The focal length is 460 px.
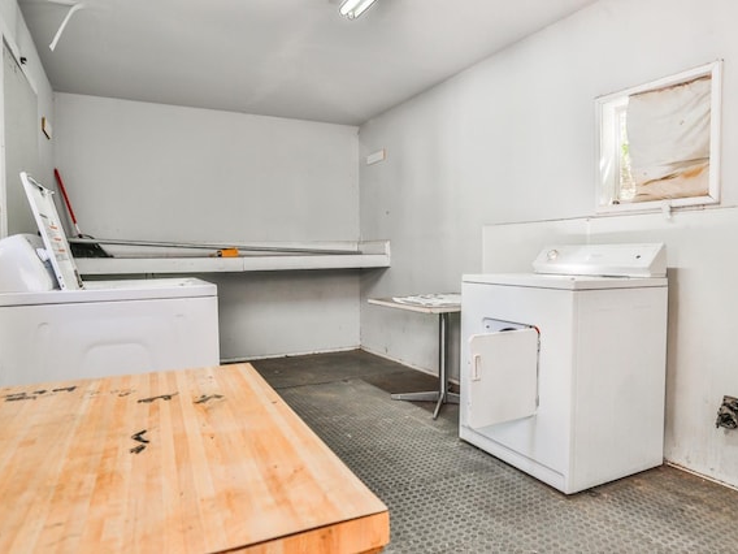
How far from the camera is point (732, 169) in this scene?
203 centimetres

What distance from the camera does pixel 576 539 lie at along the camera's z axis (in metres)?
1.67

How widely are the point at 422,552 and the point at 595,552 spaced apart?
1.98 ft

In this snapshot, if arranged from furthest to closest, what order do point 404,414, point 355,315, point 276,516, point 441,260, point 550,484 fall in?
point 355,315 → point 441,260 → point 404,414 → point 550,484 → point 276,516

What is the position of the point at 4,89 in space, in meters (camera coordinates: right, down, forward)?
(-1.77, -0.91, 2.23)

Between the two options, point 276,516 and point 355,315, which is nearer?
point 276,516

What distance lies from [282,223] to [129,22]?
7.57 feet

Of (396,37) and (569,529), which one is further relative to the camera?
(396,37)

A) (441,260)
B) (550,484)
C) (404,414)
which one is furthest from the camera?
(441,260)

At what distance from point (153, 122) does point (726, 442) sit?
15.7 ft

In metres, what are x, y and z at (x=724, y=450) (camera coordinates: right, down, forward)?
(1.60, 0.78, 2.06)

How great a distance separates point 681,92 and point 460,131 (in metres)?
1.64

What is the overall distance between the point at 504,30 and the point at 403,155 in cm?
159

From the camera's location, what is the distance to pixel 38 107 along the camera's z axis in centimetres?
323

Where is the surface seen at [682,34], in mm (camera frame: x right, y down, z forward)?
(1499, -1158, 2183)

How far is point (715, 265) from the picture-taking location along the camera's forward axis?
2.08 metres

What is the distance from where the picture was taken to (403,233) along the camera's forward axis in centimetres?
441

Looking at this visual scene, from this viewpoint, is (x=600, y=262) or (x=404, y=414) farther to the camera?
(x=404, y=414)

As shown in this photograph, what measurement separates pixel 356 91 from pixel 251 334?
8.52 ft

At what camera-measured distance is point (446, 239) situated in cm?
384

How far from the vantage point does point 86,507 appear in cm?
54

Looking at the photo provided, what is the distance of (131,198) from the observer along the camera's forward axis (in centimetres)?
420

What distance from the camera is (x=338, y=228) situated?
511cm
